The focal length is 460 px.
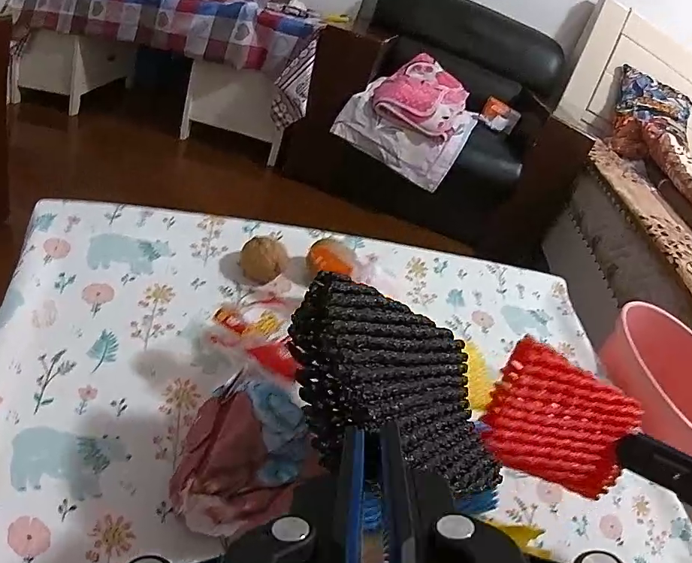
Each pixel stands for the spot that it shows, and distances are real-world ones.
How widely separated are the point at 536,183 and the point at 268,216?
845 millimetres

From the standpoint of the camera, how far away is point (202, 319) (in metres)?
0.298

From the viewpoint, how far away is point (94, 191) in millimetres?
1227

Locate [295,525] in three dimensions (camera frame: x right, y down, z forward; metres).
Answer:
(-0.009, 0.043, 0.074)

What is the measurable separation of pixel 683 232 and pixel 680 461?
3.640ft

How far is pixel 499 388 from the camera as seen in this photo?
21.1cm

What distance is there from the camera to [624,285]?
99.0 cm

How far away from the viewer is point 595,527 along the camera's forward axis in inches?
9.90

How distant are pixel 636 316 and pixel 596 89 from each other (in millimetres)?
1660

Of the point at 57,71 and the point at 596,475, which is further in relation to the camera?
the point at 57,71

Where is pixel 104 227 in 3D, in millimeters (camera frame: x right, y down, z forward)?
(-188, -45, 326)

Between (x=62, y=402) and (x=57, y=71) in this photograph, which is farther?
(x=57, y=71)

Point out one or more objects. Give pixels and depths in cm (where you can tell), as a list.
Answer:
- black net (385,378)
- bench (77,385): 22.7 cm
- walnut (263,259): 32.9 cm

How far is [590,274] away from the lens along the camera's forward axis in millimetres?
1162

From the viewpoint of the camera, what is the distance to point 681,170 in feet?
3.918

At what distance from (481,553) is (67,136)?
5.988ft

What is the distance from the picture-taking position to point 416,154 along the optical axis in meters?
1.355

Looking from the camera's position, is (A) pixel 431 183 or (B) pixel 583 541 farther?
(A) pixel 431 183
